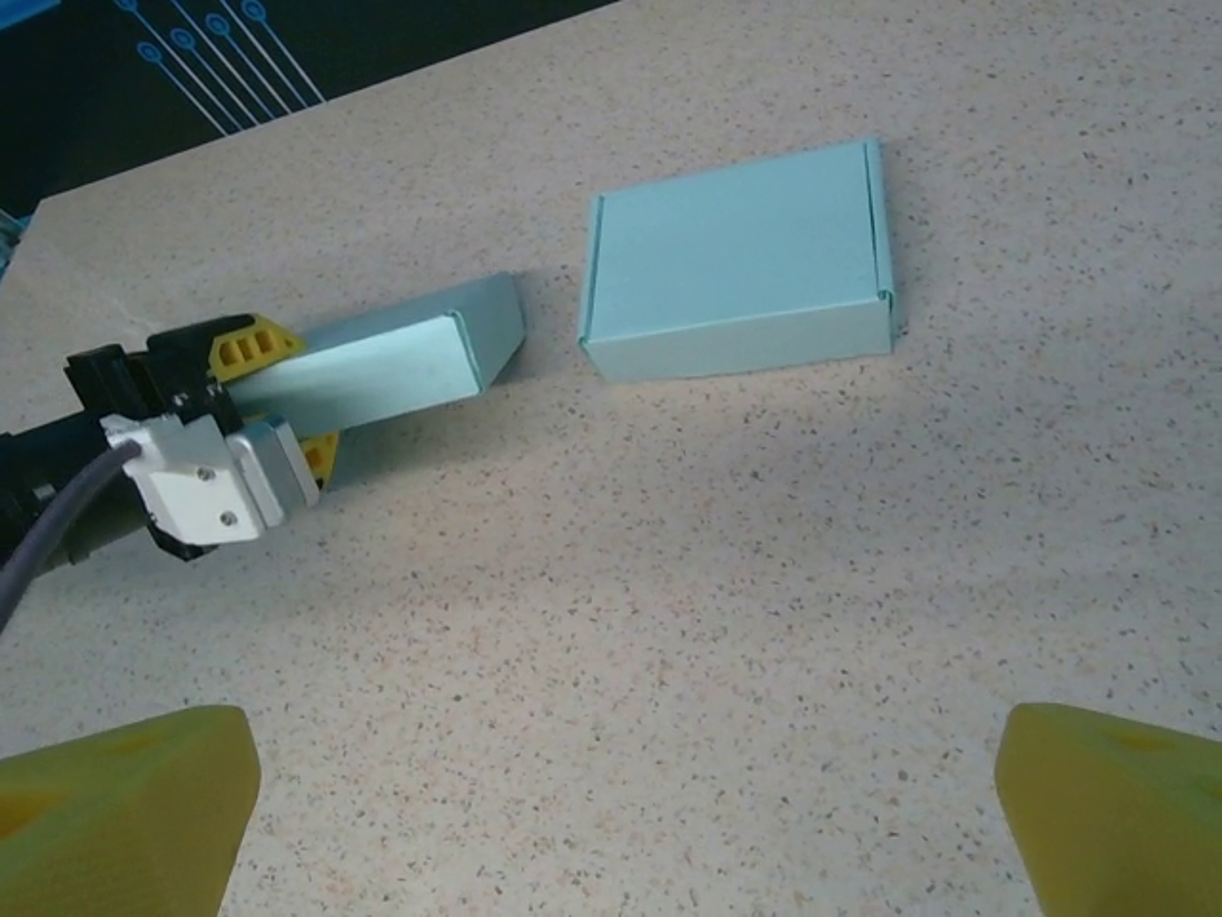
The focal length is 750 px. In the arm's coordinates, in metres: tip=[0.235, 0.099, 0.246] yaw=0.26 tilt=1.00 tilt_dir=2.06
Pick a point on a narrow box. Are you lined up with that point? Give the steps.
Narrow box: at (394, 362)
Where the gripper would land if lowered vertically: (827, 827)
Offset right in the image ≈ -0.164 m
Offset up in the image ≈ 0.201 m
Image right, in the arm's axes = (cos(yaw), sin(yaw)) = (cos(0.26), sin(0.26)) = (0.966, 0.257)
Image up, in the arm's axes = (-sin(yaw), cos(yaw)) = (-0.257, 0.966)
Move = offset right * image right + offset up * image up = -0.164 * (0.966, 0.257) + 0.201 * (-0.257, 0.966) = (-0.210, 0.152) m
Target = tip + move = (0.235, 0.099) + (-0.210, 0.152) = (0.025, 0.251) m
Length of the move = sqrt((-0.210)^2 + 0.152^2) = 0.259 m
Lined up (within 0.02 m)? 0.259 >= 0.02, so no
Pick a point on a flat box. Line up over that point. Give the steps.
Flat box: at (741, 258)
Where the gripper would land if lowered vertically: (827, 827)
Offset right in the image ≈ -0.001 m
Offset up in the image ≈ 0.251 m
Image right, in the arm's axes = (cos(yaw), sin(yaw)) = (cos(0.26), sin(0.26)) = (0.966, 0.257)
Image up, in the arm's axes = (-sin(yaw), cos(yaw)) = (-0.257, 0.966)
Move = offset right * image right + offset up * image up = -0.001 * (0.966, 0.257) + 0.251 * (-0.257, 0.966) = (-0.065, 0.242) m
Target = tip + move = (0.235, 0.099) + (-0.065, 0.242) = (0.170, 0.341) m
Length of the move = sqrt((-0.065)^2 + 0.242^2) = 0.251 m
Lined up before moving (within 0.02 m)? 0.251 >= 0.02, so no
